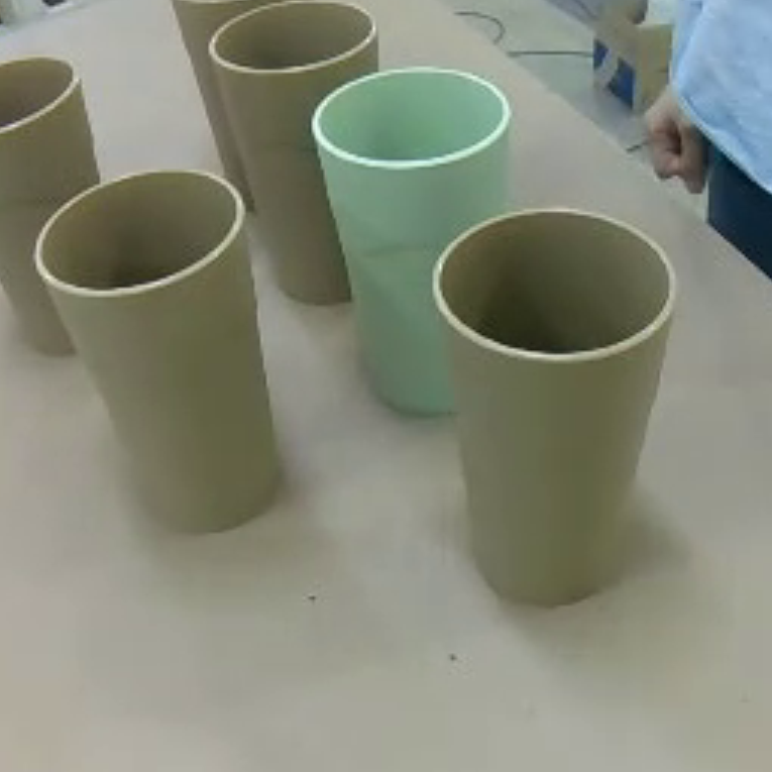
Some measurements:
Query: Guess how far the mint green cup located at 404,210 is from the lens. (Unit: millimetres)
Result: 452 millimetres
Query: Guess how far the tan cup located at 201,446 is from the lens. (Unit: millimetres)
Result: 478 millimetres
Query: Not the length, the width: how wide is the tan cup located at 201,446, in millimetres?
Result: 74 millimetres
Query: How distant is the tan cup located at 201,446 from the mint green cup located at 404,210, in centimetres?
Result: 13.7 centimetres
